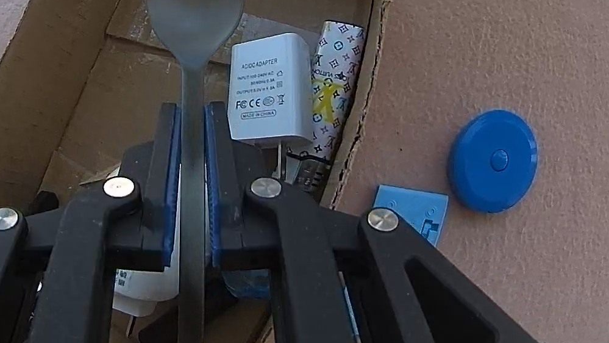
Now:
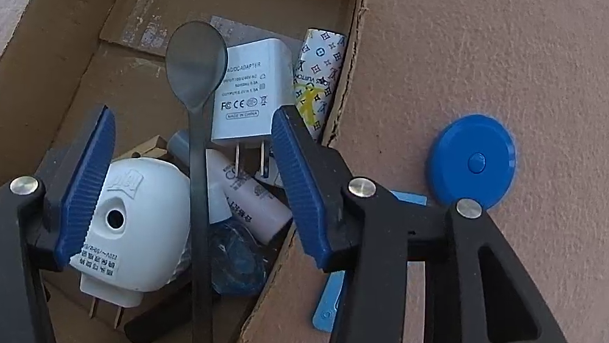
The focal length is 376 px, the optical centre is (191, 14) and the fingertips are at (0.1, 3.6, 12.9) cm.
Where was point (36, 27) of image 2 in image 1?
[40, 23]
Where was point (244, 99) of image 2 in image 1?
[260, 97]
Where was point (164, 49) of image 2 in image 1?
[173, 44]
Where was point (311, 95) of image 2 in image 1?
[330, 91]
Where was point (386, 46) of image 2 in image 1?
[406, 39]
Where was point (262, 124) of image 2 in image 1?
[279, 124]
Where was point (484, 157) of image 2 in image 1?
[506, 154]
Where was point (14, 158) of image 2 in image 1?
[21, 160]
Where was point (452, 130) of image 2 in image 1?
[474, 126]
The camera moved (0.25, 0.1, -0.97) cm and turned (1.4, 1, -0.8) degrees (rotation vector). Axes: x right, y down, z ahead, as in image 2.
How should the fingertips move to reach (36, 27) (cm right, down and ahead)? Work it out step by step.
In image 1: (40, 23)
Lens distortion: small
With the camera's turn undone = (40, 23) rotated by (-1.4, -1, 0.8) degrees = (32, 30)
Shift in x = 32 - 36 = -4 px, too small to triangulate
Estimated depth ~ 20.7 cm
Right of the camera ~ -9.1 cm
Down from the camera ~ 0.7 cm
Offset = (right, down, depth) - fingertips = (-9.1, 0.7, 20.7) - (0.1, 3.6, 12.9) = (-9.2, -2.9, 7.8) cm
If I closed now, would that point be between the fingertips? no
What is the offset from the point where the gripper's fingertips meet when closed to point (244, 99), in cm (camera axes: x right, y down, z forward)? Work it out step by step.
In image 1: (260, 97)
Lens distortion: small
With the camera's turn undone = (260, 97) rotated by (-1.4, -1, 0.8) degrees = (252, 107)
Shift in x = 252 - 244 = 8 px, too small to triangulate
Estimated depth ~ 16.4 cm
Right of the camera = (x - centre x) * depth / focal length = (244 - 191) * 16.4 / 376 = 2.3 cm
Down from the camera = (y - centre y) * depth / focal length = (99 - 14) * 16.4 / 376 = 3.7 cm
Offset = (right, down, depth) - fingertips = (2.3, 3.7, 16.4) - (0.1, 3.6, 12.9) = (2.2, 0.1, 3.5) cm
If I closed now, would that point be between the fingertips? no
